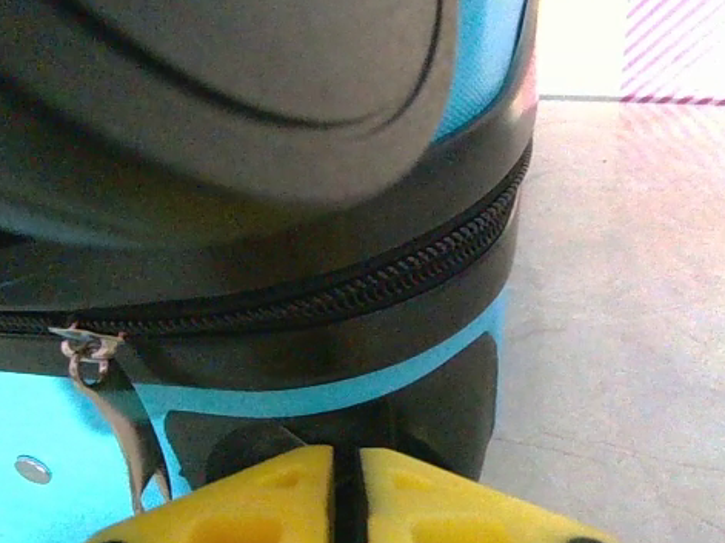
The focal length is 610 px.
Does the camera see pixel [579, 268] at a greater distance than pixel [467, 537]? yes
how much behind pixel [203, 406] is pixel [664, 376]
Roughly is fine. The front-to-back separation from pixel [203, 406] back to pixel [664, 376] is 5 inches.
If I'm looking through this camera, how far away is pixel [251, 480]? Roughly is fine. Pixel [251, 480] sits 3 inches from the camera.
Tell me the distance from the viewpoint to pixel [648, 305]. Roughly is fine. The distance between the lens and pixel [648, 305] is 10 inches.
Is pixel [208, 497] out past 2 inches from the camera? yes
